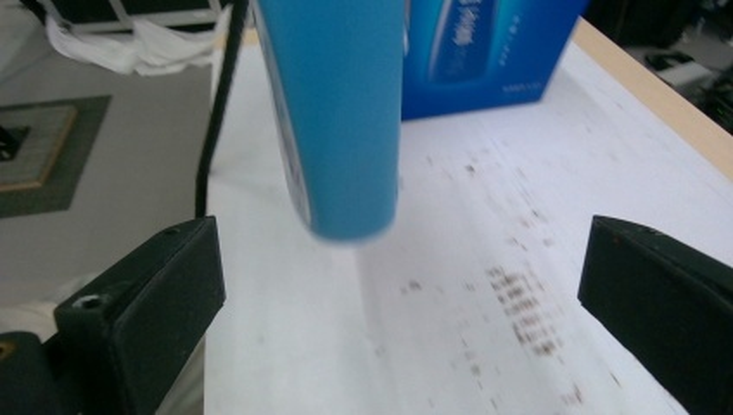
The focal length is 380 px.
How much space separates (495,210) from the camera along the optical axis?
34.6 centimetres

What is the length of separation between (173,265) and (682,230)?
0.41 meters

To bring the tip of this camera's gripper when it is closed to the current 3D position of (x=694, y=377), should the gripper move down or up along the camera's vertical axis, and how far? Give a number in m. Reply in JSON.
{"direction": "down", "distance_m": 0.023}

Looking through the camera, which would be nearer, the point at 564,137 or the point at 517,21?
the point at 517,21

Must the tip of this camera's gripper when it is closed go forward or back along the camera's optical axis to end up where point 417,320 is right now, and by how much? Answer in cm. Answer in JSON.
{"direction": "forward", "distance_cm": 17.0}

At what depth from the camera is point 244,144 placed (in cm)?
40.3

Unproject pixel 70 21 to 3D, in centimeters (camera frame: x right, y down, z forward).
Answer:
(-126.2, -79.1, 159.3)

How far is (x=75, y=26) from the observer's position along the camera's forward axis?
63.10 inches

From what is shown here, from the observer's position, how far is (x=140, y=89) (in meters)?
1.53

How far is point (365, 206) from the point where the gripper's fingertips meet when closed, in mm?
20

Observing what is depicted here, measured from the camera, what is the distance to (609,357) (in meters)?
0.27

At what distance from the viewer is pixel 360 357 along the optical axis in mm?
266

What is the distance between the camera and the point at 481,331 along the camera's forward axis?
0.909 ft

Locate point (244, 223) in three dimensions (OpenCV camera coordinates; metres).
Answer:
(-0.109, 0.015, 0.339)

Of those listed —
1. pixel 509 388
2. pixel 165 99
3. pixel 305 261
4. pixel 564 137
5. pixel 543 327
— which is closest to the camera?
pixel 509 388

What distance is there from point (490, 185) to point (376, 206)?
26.2 cm

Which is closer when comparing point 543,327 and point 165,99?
point 543,327

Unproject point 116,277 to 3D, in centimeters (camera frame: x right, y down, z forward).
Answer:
(-4.3, 1.2, 6.5)

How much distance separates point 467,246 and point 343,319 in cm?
12.2

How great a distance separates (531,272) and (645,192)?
0.517ft

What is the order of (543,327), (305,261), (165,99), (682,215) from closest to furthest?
(543,327)
(305,261)
(682,215)
(165,99)

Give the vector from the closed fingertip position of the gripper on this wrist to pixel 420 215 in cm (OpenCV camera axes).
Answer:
(4.1, 0.1, 23.0)

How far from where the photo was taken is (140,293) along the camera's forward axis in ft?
0.20

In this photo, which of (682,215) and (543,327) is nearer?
(543,327)

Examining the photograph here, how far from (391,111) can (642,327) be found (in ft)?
0.26

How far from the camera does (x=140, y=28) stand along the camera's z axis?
1.54 metres

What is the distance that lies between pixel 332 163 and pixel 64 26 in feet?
6.92
